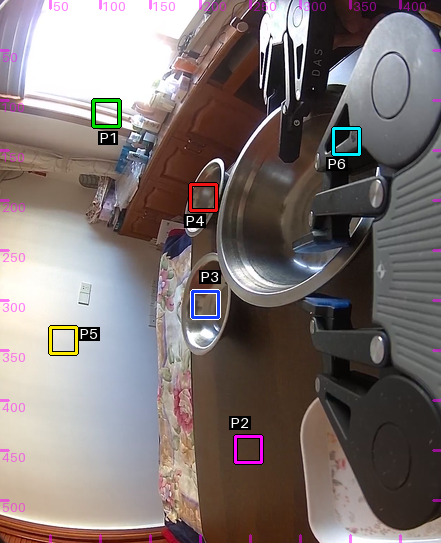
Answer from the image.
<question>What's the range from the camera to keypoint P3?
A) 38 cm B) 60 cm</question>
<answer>A</answer>
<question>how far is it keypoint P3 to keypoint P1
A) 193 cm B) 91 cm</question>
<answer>A</answer>
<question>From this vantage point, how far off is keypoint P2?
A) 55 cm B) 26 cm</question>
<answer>B</answer>
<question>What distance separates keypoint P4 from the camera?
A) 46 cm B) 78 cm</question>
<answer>A</answer>
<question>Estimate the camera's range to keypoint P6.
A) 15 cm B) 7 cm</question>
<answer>B</answer>
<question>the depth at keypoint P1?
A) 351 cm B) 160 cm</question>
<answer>B</answer>
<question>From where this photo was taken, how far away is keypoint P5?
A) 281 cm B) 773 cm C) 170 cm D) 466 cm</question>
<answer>C</answer>
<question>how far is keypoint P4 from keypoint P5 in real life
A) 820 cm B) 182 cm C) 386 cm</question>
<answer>B</answer>
